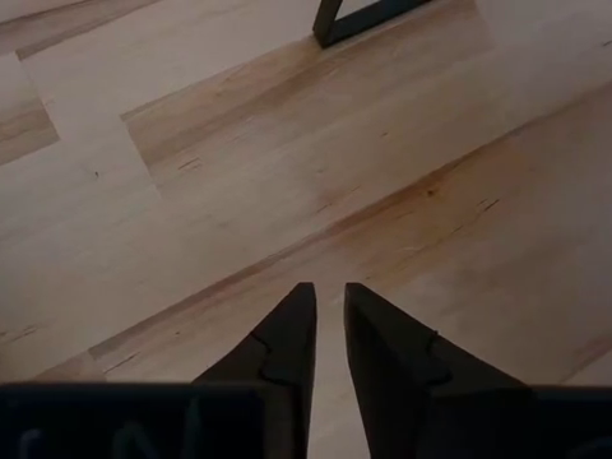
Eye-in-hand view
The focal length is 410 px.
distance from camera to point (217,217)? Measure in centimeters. 20.1 cm or so.
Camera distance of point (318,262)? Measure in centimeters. Maybe 21.0 cm.
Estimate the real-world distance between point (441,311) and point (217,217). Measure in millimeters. It comes to 128 mm.
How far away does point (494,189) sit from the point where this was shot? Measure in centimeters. Looks like 23.2 cm.
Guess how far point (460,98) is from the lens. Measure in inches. Approximately 9.1 in.
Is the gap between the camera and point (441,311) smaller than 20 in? yep
